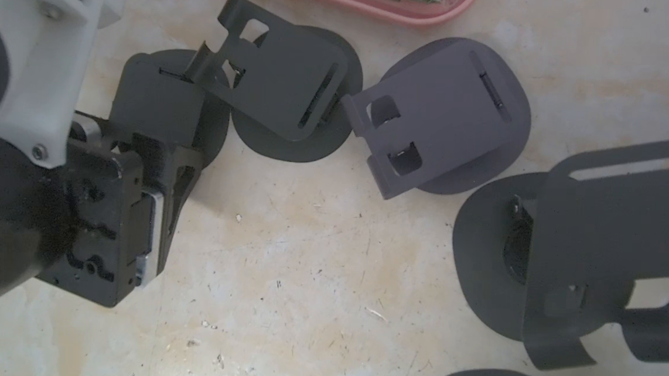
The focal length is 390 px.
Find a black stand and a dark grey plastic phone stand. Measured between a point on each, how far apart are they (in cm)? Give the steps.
Black stand: pixel (298, 67), depth ~ 23.3 cm
Dark grey plastic phone stand: pixel (559, 238), depth ~ 13.5 cm
Difference in the image plane ~ 11.9 cm
Depth difference = 23.3 - 13.5 = 9.8 cm
Straight-line distance = sqrt(difference in the image plane**2 + depth difference**2) = sqrt(11.9**2 + 9.8**2) = 15.4 cm
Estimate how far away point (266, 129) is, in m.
0.250
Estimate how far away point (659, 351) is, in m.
0.150
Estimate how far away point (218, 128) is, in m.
0.255
